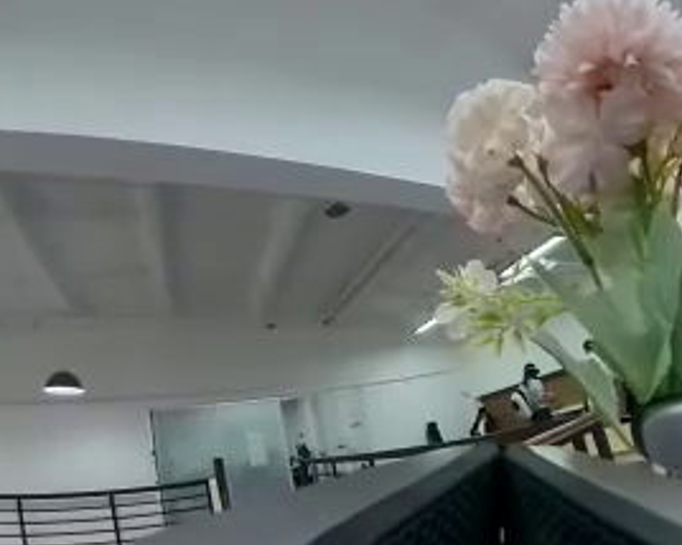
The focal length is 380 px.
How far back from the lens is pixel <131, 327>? About 5.26m.
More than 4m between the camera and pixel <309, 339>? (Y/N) Y.
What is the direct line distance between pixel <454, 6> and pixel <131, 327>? About 5.28m.
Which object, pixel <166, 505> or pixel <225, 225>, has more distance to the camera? Pixel <166, 505>.
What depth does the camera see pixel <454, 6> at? About 2.13m.
